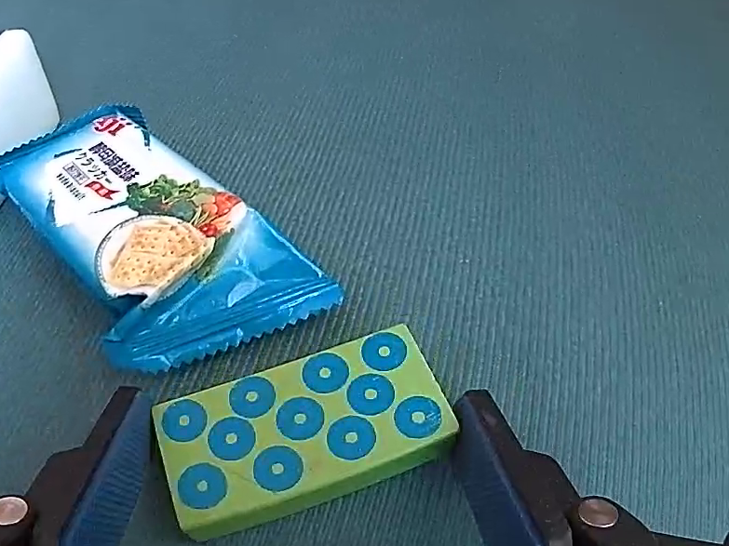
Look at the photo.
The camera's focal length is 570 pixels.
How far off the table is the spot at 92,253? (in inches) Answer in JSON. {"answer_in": 0.9}
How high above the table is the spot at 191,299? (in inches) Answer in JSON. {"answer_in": 0.7}
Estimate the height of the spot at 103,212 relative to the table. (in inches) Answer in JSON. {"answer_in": 0.8}
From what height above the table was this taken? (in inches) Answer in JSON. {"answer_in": 4.9}
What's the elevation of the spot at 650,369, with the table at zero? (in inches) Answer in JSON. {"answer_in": 0.0}
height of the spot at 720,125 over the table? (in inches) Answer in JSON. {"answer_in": 0.0}
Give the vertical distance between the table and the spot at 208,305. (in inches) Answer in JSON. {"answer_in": 0.6}
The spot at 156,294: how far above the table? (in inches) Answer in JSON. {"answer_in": 0.9}
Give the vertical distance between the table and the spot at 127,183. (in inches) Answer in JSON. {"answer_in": 0.8}
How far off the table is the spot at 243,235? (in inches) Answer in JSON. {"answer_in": 0.8}
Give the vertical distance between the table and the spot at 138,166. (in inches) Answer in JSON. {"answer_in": 0.8}
